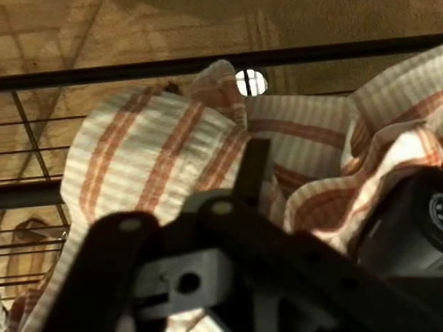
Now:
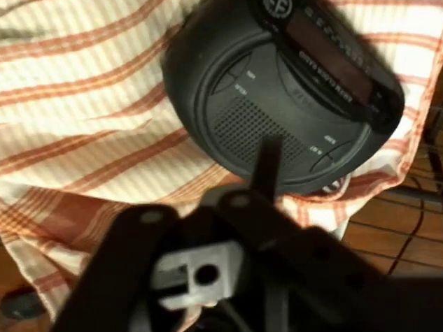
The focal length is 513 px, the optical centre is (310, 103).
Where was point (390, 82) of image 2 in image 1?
out of view
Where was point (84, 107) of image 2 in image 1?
out of view
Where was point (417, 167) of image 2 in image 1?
out of view
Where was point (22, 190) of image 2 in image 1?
out of view
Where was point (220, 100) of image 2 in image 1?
hidden
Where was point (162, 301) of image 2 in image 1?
on the gripper
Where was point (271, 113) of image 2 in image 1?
out of view
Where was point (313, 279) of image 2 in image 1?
on the gripper
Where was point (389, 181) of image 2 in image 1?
out of view
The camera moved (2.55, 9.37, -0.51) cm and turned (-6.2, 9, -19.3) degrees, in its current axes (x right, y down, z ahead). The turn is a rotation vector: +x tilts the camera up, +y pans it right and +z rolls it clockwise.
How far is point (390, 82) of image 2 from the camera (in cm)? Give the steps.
In image 1: out of view, so can't triangulate
Depth by eye: about 32.7 cm
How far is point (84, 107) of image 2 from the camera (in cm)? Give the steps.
In image 1: out of view, so can't triangulate
Depth by eye: about 28.5 cm
